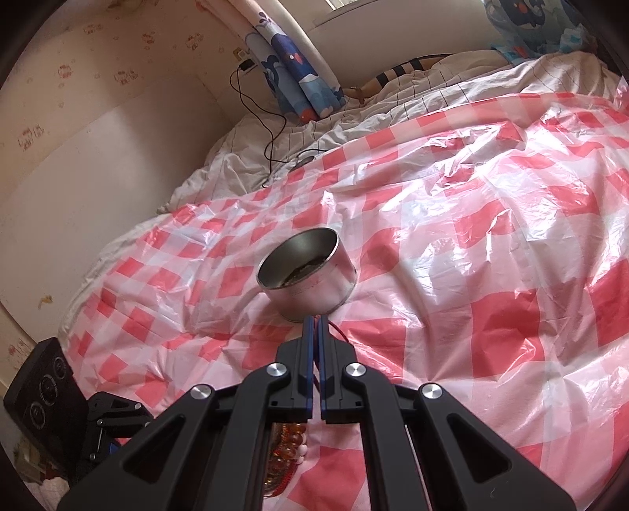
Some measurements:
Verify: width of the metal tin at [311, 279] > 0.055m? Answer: yes
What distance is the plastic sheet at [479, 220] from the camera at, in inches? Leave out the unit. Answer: 7.3
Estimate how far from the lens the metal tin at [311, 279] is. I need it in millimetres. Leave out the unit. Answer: 212
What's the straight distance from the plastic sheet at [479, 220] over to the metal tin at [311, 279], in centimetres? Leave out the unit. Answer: 16.7
